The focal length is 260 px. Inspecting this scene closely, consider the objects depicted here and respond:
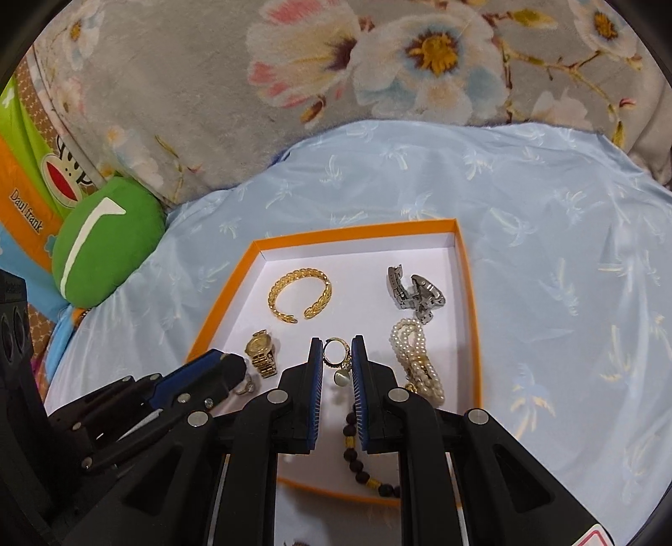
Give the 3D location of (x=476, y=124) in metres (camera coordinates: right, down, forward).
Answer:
(0.207, -0.235, 0.296)

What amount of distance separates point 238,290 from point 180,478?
21.4 cm

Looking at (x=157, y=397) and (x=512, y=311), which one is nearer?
(x=157, y=397)

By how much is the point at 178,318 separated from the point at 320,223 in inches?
8.06

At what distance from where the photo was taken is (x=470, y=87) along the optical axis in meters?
0.245

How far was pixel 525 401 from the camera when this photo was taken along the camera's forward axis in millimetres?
116

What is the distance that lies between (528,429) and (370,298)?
15.5 centimetres

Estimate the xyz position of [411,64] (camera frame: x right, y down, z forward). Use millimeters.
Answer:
(95, -282, 237)

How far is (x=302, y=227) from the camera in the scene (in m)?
0.300

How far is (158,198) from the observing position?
479 mm

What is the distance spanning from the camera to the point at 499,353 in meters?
0.145

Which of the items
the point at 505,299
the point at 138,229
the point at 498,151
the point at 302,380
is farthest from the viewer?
the point at 138,229

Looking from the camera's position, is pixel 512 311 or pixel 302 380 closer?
pixel 302 380

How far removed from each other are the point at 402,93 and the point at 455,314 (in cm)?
30.3

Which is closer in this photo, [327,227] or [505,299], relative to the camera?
[505,299]

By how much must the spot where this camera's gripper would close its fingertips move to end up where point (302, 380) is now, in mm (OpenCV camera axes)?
(-14, -1, -40)

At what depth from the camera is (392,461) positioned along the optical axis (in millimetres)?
121

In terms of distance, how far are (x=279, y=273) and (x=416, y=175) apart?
0.187m

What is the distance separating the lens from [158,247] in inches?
15.96

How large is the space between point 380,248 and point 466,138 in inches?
7.64

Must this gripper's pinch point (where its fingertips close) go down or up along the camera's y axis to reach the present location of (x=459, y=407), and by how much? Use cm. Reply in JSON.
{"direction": "down", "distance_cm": 3.8}

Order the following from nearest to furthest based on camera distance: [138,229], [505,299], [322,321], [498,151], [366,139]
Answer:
[505,299]
[322,321]
[498,151]
[366,139]
[138,229]

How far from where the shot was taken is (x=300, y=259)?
265 mm

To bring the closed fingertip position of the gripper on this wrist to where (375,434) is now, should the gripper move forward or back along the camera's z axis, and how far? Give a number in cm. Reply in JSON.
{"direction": "back", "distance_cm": 6.3}

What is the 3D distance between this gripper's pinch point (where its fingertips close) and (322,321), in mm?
80

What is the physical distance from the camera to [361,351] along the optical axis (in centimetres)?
10.7

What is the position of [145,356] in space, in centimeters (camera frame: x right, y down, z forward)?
(-23.1, 8.8, 24.1)
